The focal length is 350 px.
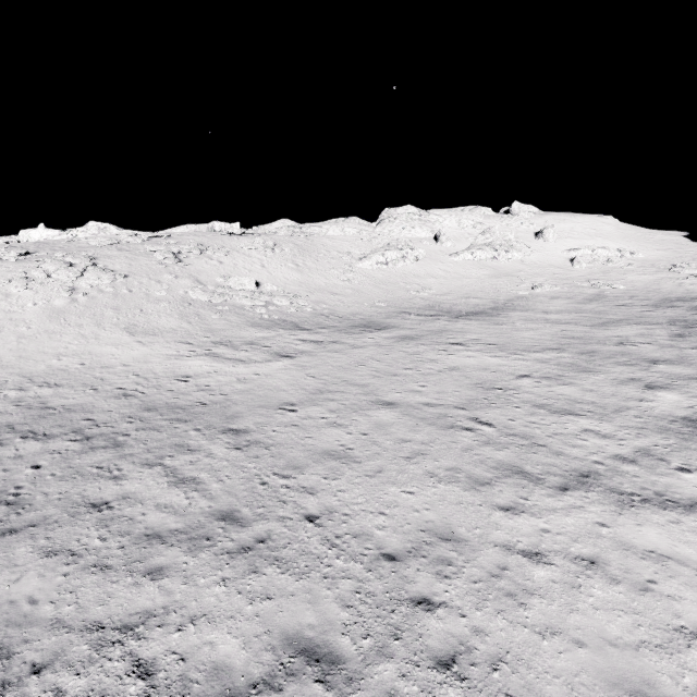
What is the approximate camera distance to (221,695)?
5684mm

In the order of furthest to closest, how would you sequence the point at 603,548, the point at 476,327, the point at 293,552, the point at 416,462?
the point at 476,327 > the point at 416,462 > the point at 603,548 > the point at 293,552

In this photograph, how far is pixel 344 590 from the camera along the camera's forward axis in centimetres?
747

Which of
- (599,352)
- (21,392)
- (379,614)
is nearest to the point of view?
(379,614)

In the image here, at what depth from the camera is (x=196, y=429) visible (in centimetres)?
1313

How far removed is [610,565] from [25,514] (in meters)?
14.9

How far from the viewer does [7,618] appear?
663 cm

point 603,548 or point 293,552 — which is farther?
point 603,548

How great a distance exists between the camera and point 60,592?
7.12 m

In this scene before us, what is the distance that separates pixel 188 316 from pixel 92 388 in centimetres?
1089

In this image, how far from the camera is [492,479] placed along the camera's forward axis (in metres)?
11.1

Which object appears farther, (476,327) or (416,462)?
(476,327)

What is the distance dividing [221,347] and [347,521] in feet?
53.1

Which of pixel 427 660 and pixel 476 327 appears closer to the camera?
pixel 427 660

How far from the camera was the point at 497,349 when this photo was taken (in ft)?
74.0

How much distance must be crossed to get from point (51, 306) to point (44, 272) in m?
5.89

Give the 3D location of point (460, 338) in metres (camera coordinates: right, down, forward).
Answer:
(7.99, -0.74, 24.95)

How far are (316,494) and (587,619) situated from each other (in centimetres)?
669

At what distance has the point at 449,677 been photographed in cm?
612

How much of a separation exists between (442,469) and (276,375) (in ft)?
33.1

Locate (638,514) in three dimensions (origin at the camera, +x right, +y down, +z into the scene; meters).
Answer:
(8.39, 4.80, 10.08)

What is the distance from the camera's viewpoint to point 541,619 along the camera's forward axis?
7.20 m

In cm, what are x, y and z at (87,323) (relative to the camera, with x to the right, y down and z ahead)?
(-1781, -167, 2380)
